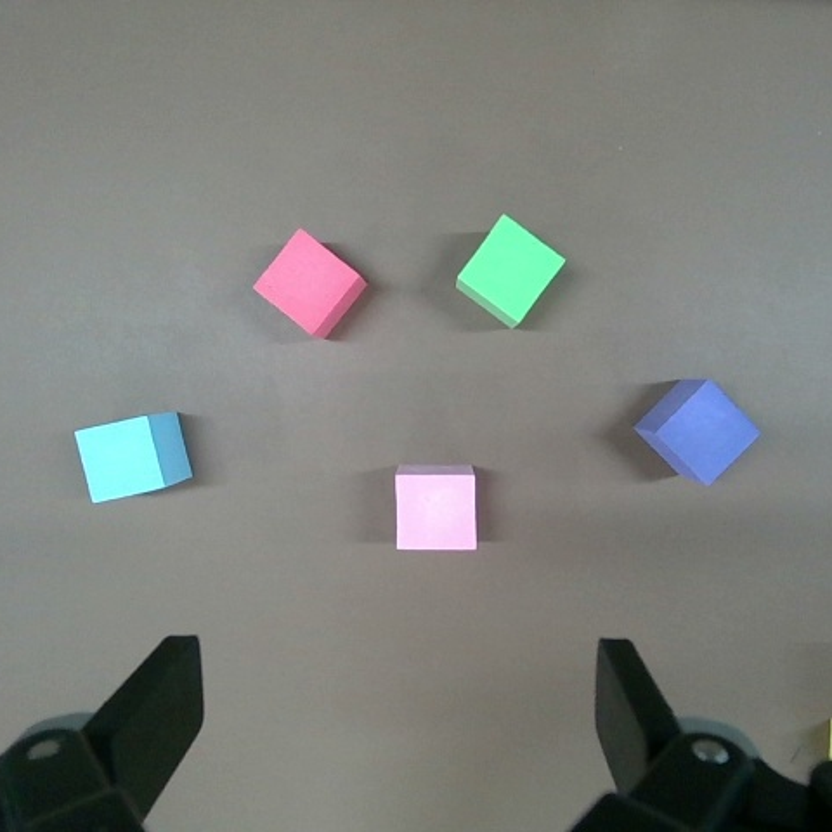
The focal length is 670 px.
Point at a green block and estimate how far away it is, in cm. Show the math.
Location: (512, 269)
Endpoints: (478, 248), (540, 295)
Size in pixels = √((540 − 478)² + (295 − 248)²) = 78 px
Actual size ≈ 5.9 cm
Depth = focal length × actual size / size in pixels = 670 × 5.9 / 78 = 50.7 cm
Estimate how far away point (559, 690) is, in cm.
60.0
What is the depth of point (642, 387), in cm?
58.1
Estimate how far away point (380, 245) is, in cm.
57.2
